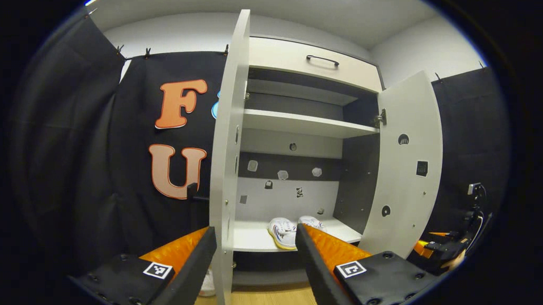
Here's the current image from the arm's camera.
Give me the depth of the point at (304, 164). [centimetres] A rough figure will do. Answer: About 75 centimetres.
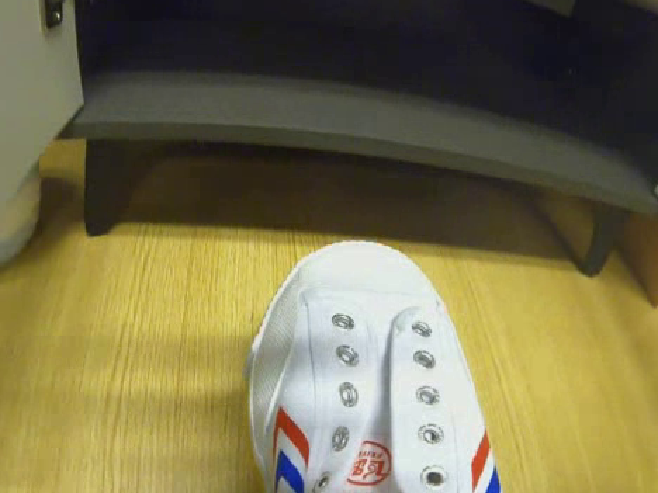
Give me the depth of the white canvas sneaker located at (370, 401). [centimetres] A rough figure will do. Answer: About 15 centimetres.
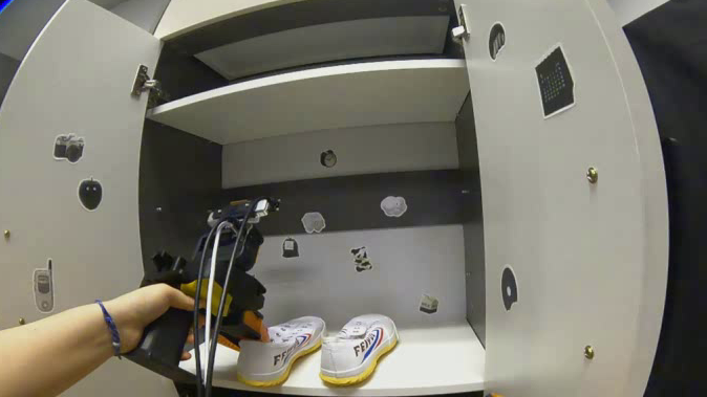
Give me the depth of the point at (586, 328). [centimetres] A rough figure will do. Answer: About 13 centimetres.
